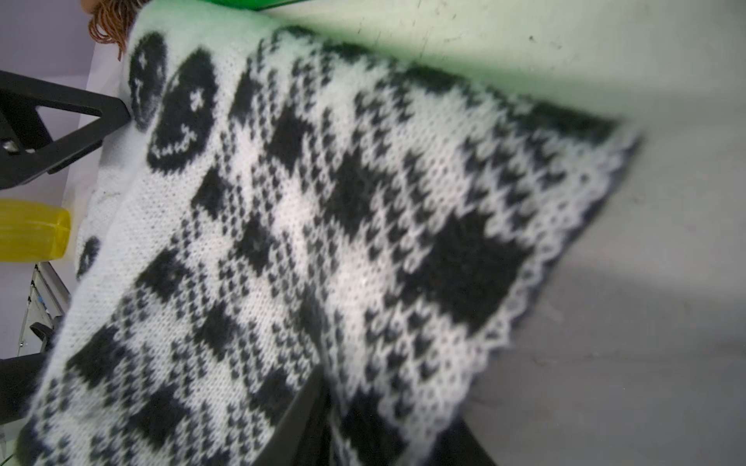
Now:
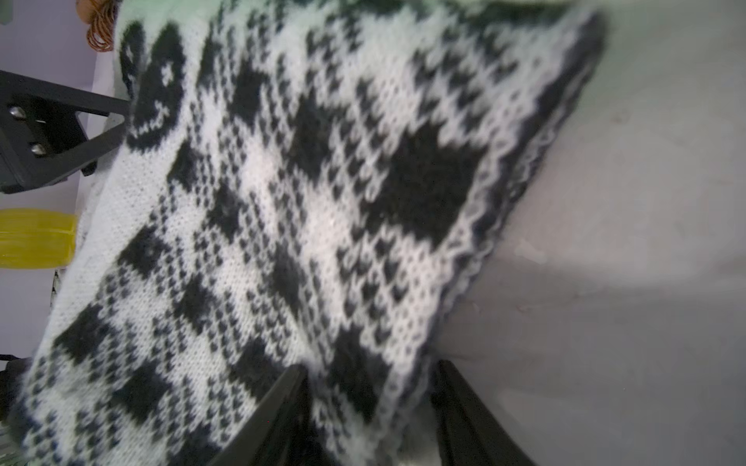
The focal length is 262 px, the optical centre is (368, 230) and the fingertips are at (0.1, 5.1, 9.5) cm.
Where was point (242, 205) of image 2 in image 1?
[273, 242]
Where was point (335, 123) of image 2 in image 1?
[379, 187]
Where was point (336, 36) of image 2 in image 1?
[385, 103]
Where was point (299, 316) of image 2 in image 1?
[326, 355]
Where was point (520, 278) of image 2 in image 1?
[538, 333]
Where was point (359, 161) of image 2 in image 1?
[401, 230]
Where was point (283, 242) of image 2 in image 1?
[312, 285]
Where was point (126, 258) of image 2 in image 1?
[145, 280]
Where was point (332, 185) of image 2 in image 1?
[369, 245]
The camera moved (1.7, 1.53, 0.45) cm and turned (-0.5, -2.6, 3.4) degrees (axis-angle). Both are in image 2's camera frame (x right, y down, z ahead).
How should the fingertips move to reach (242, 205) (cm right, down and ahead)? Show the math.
In image 1: (273, 242)
Lens distortion: small
Corrected for the turn = (273, 242) rotated by (0.5, 2.6, -3.4) degrees = (287, 245)
Disparity in x = 287 - 242 = 45 px
Pixels from centre = 287 - 368 = -81 px
Depth = (focal length * move right - pixels from centre * move ahead) / disparity = (262 * 1.7 - (-81) * 0.45) / 45 = (445.4 - (-36.45)) / 45 = 481.85 / 45 = 10.7 cm
Right of the camera = (x - centre x) * depth / focal length = (242 - 368) * 10.7 / 262 = -5.1 cm
Down from the camera = (y - centre y) * depth / focal length = (205 - 230) * 10.7 / 262 = -1.0 cm
From the fingertips = (right, down, depth) - fingertips = (-5.1, -1.0, 10.7) - (0.1, 5.1, 9.5) = (-5.2, -6.1, 1.2) cm
Is that point where the fingertips would close? no
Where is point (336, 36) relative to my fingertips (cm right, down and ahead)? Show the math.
In image 1: (385, 103)
Lens distortion: small
Corrected for the turn = (385, 103) rotated by (0.5, 2.6, -3.4) degrees = (389, 99)
Disparity in y = 99 - 36 = 63 px
Pixels from centre = 99 - 230 = -131 px
Depth = (focal length * move down - pixels from centre * move ahead) / disparity = (262 * 1.53 - (-131) * 0.45) / 63 = (400.86 - (-58.95)) / 63 = 459.81 / 63 = 7.3 cm
Right of the camera ~ -0.9 cm
Down from the camera ~ -5.0 cm
From the fingertips = (right, down, depth) - fingertips = (-0.9, -5.0, 7.3) - (0.1, 5.1, 9.5) = (-1.0, -10.1, -2.2) cm
Is that point where the fingertips would close? no
